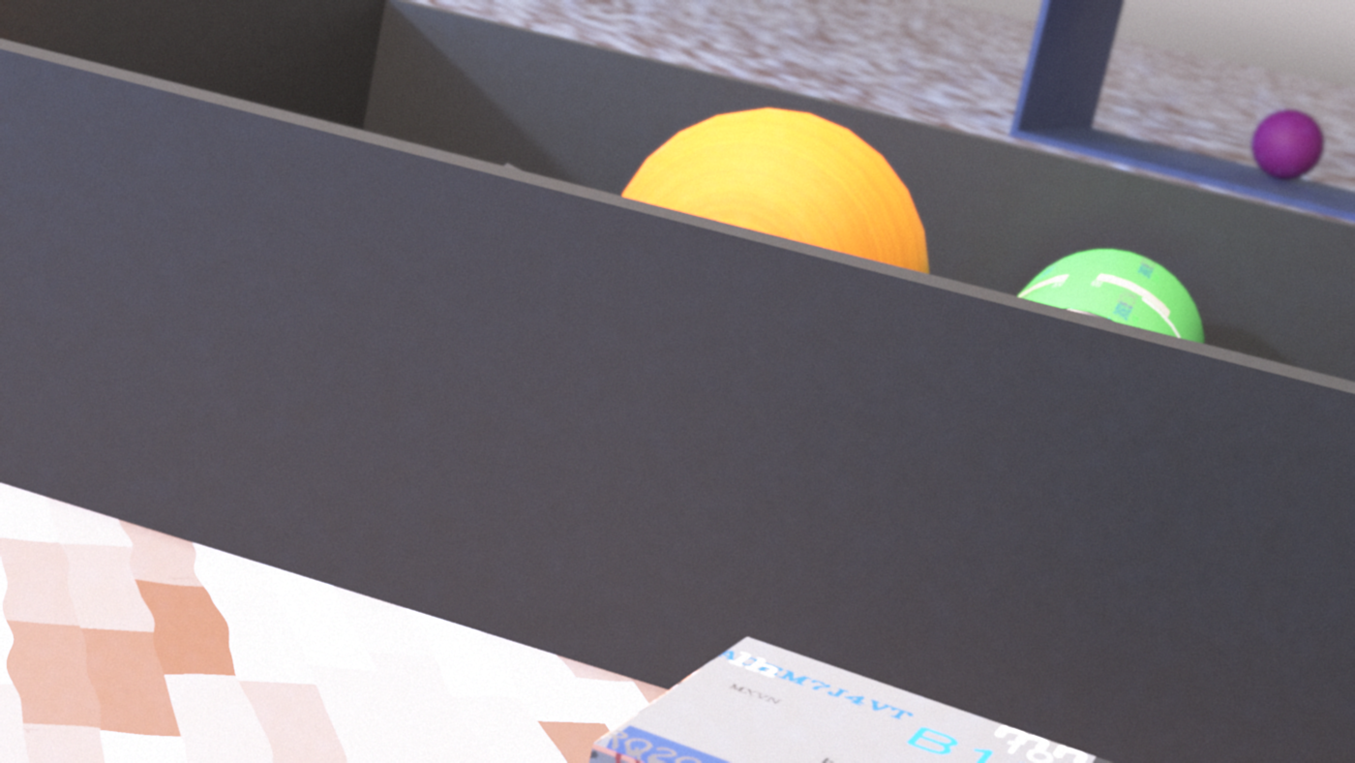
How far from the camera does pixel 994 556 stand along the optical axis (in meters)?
0.322

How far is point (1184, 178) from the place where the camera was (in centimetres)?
155.0

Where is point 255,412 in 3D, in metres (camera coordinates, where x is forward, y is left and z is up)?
(0.354, 0.071, -0.005)

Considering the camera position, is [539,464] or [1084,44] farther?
[1084,44]

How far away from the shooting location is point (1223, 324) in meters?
0.590

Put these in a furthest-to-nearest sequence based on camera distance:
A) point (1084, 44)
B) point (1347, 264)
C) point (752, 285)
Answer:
point (1084, 44), point (1347, 264), point (752, 285)

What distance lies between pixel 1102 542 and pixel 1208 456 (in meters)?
0.021

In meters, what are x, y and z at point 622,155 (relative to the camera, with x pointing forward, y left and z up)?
(0.630, 0.016, 0.068)

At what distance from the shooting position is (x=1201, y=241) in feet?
1.928

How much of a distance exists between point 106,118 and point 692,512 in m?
0.119

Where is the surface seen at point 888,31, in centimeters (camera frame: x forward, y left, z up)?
(298.5, -30.1, 49.9)

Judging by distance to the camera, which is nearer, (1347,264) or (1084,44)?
(1347,264)

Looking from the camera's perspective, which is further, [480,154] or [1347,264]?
[480,154]

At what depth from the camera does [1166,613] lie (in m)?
0.317

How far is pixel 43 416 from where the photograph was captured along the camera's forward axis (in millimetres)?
365

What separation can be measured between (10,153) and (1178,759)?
0.217 meters

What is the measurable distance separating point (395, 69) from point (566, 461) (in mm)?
332

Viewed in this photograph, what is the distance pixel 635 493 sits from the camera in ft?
1.106

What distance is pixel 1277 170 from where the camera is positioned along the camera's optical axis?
166.3 centimetres

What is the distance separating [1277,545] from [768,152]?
0.192m

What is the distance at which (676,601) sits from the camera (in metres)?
0.338

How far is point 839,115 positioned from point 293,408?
0.293m

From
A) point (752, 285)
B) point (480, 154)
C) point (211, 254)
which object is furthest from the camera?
point (480, 154)
